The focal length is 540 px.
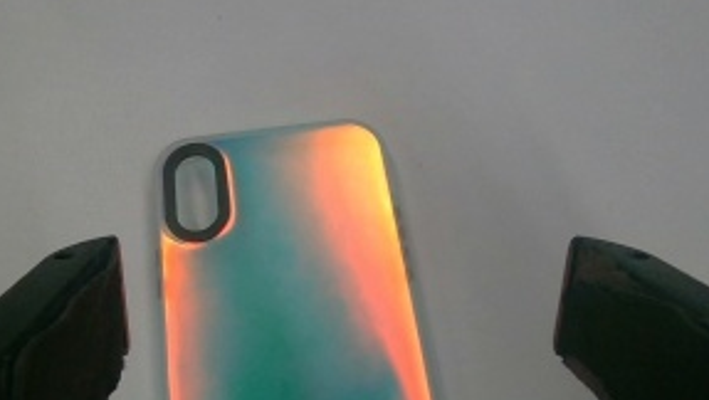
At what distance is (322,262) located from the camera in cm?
16.8

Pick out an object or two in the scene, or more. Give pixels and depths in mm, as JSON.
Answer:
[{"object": "phone case", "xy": [290, 341], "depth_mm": 157}]

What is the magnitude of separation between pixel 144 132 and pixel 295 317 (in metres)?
0.08

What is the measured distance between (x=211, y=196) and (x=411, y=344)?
0.08 m

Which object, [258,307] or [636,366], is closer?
[636,366]

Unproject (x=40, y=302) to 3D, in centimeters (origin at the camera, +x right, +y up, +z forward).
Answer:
(-3.8, -1.2, 6.1)

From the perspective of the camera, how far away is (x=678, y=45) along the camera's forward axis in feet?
0.71

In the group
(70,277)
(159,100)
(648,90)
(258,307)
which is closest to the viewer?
(70,277)

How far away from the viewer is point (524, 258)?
0.18 m

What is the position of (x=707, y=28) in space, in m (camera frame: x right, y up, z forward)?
(0.132, 0.064, 0.222)

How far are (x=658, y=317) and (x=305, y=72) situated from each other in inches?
5.68

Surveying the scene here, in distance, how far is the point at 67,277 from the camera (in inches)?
2.65

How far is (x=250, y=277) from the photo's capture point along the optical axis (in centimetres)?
16.3

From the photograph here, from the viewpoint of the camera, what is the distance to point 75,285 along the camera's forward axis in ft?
0.22

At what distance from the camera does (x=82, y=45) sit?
18.6 centimetres

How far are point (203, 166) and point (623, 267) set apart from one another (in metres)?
0.13

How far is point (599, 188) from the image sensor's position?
0.623 feet

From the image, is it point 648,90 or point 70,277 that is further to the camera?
point 648,90
